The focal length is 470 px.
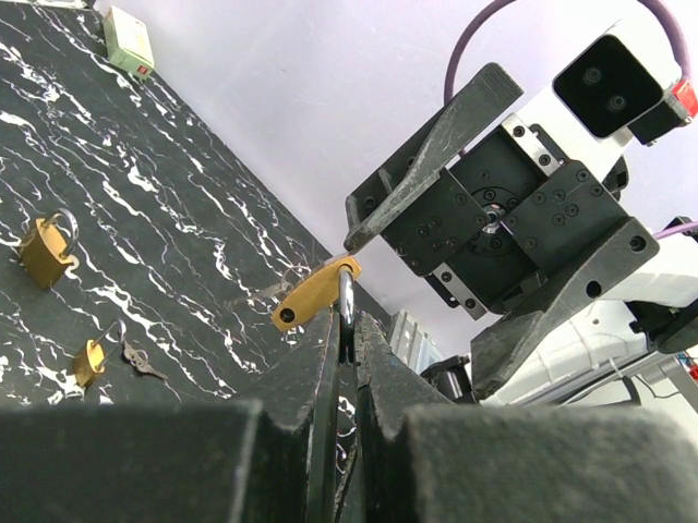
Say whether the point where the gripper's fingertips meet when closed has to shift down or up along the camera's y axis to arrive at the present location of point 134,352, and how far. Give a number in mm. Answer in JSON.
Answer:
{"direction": "down", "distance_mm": 65}

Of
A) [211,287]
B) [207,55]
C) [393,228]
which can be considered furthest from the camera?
[207,55]

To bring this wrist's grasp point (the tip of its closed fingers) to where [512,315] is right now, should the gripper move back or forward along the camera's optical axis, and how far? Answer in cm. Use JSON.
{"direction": "forward", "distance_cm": 7.6}

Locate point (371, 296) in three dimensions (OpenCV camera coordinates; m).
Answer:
(0.041, 0.064, 0.852)

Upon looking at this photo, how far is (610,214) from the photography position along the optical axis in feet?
0.764

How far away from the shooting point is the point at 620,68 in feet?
0.722

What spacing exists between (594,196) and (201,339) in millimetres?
406

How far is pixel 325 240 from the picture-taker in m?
0.844

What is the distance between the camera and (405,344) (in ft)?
2.689

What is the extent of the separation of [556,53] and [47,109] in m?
0.667

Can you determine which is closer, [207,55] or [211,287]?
[211,287]

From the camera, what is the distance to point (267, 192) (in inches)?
31.60

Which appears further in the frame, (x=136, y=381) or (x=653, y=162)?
(x=653, y=162)

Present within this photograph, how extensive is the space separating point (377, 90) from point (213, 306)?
0.424 meters

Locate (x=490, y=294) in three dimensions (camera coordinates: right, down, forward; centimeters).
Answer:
(7.9, 1.9, 26.3)

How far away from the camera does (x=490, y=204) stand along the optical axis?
0.255 m

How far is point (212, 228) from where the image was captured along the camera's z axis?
24.90 inches

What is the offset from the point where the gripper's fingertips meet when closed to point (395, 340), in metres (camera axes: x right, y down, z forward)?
(0.080, 0.116, 0.657)

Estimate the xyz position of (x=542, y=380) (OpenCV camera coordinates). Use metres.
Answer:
(0.228, 0.141, 0.549)

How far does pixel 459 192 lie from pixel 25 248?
1.227 feet

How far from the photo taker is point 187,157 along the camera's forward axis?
27.20 inches

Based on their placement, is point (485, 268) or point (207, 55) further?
point (207, 55)

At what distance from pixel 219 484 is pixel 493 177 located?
0.247 meters

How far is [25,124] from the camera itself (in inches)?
19.91

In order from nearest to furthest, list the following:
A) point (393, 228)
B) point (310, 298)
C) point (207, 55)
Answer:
point (310, 298)
point (393, 228)
point (207, 55)

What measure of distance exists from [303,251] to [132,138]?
296 mm

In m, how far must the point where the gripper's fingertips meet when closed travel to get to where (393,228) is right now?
0.115
